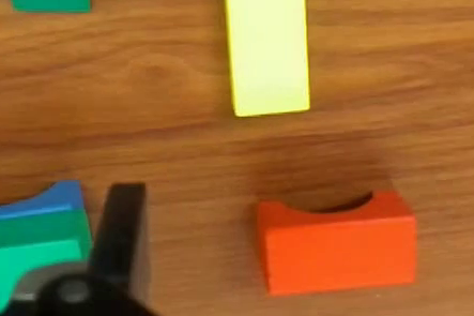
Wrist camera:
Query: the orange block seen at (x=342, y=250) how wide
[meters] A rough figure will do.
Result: 0.03
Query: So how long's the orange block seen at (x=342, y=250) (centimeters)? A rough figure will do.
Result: 6
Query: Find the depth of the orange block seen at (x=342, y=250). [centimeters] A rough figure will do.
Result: 32
